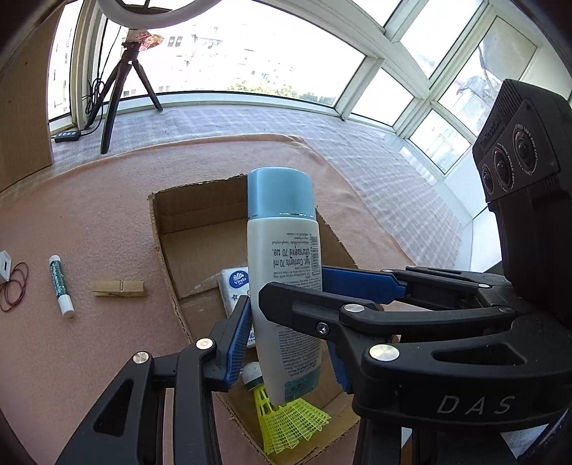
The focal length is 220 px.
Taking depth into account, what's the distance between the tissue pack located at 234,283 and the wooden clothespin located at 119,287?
11.6 centimetres
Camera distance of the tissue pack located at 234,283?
19.4 centimetres
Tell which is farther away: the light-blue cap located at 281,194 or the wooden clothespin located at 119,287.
the wooden clothespin
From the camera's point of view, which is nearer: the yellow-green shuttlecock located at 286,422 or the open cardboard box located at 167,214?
the yellow-green shuttlecock
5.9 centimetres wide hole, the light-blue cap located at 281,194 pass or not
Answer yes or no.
yes
